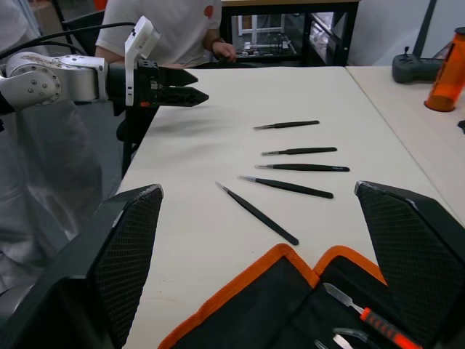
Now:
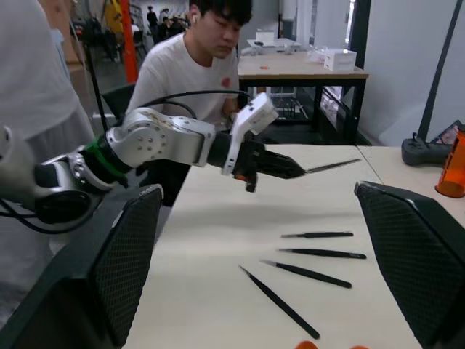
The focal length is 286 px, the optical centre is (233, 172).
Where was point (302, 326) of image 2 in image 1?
[281, 234]
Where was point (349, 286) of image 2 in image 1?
[331, 197]
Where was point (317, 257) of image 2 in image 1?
[299, 171]
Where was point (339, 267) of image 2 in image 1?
[321, 179]
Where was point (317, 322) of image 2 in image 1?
[296, 230]
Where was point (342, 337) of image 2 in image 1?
[321, 241]
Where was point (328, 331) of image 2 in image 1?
[306, 237]
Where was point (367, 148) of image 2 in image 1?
[355, 68]
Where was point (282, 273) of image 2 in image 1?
[261, 188]
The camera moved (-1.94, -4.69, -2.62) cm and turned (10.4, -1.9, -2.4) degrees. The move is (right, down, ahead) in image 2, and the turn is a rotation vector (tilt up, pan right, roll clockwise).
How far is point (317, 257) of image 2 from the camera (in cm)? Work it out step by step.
Same point in image 1: (299, 171)
Lens distortion: small
With the camera's turn undone = (299, 171) rotated by (-10.4, 1.9, 2.4) degrees = (309, 227)
Parallax in y = 227 - 257 = -30 px
Pixels from centre = 227 - 172 = 55 px
Depth = (focal length * move down - pixels from centre * move ahead) / parallax = (286 * (-4.69) - 55 * (-2.62)) / (-30) = (-1341.34 - (-144.1)) / (-30) = -1197.24 / (-30) = 39.9 cm
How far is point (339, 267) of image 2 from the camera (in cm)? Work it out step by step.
Same point in image 1: (321, 179)
Lens distortion: small
With the camera's turn undone = (321, 179) rotated by (-10.4, 1.9, 2.4) degrees = (332, 236)
Parallax in y = 236 - 267 = -31 px
Pixels from centre = 236 - 172 = 64 px
Depth = (focal length * move down - pixels from centre * move ahead) / parallax = (286 * (-4.69) - 64 * (-2.62)) / (-31) = (-1341.34 - (-167.68)) / (-31) = -1173.66 / (-31) = 37.9 cm
